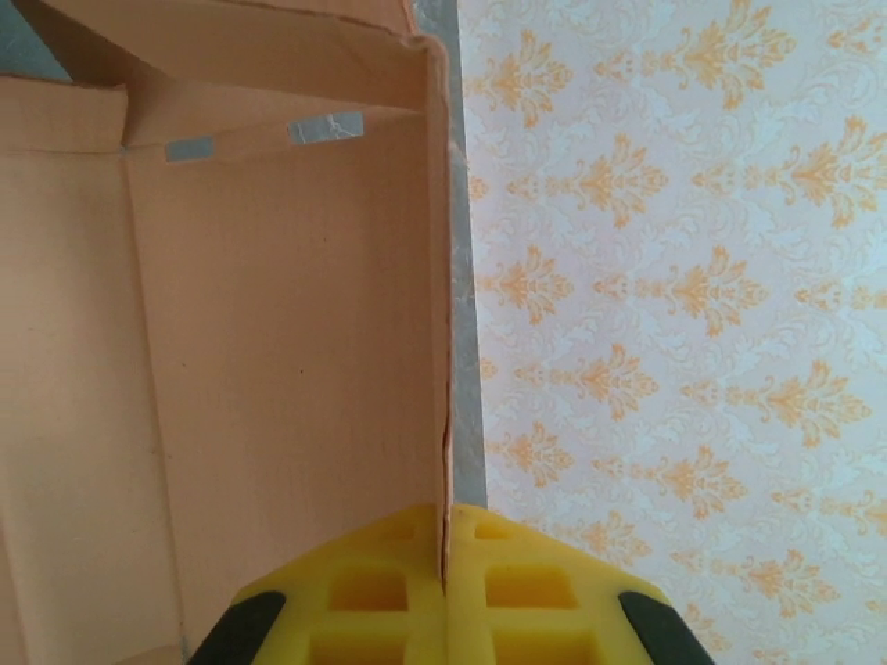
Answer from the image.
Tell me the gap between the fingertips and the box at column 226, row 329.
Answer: 9.6 centimetres
